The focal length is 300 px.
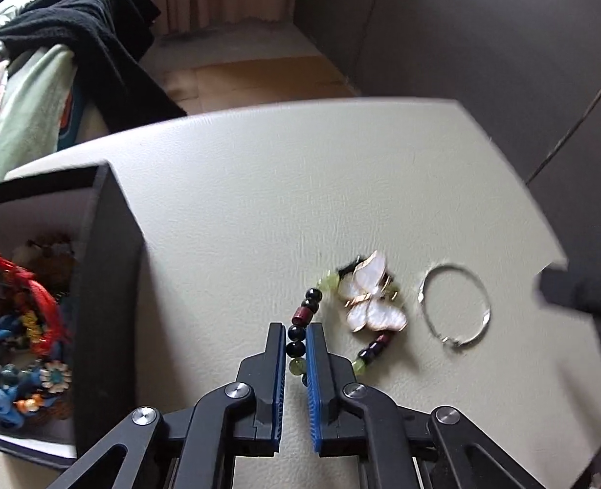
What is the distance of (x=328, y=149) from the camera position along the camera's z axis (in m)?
0.191

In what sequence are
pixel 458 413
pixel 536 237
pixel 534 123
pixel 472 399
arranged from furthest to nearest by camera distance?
1. pixel 534 123
2. pixel 536 237
3. pixel 472 399
4. pixel 458 413

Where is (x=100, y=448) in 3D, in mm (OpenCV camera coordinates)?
(-49, 49, 48)

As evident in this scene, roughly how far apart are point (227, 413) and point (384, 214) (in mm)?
138

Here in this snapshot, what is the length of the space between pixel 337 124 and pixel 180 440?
0.208 m

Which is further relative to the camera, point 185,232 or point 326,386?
point 185,232

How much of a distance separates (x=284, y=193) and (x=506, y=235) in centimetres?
15.9

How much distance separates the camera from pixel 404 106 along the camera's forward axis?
232 mm

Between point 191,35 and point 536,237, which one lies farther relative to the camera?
point 191,35

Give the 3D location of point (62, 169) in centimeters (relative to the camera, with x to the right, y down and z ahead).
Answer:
(-9.6, -3.2, 9.2)

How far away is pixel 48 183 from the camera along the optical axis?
9.4 centimetres

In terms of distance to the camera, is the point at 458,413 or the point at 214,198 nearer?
the point at 458,413

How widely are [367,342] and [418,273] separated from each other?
50mm

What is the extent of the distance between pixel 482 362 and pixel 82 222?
21.9cm

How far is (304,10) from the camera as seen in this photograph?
1.097 m

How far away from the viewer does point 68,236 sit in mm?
122

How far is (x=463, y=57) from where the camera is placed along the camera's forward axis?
51.1cm

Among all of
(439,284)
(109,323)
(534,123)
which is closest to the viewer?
(109,323)

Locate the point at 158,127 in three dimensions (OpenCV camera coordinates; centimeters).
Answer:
(-9.9, -8.3, 18.4)

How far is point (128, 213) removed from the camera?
0.120 meters

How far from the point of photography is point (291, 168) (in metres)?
0.179

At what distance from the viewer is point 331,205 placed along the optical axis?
169 millimetres

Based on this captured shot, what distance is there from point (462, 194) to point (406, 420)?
6.73 inches
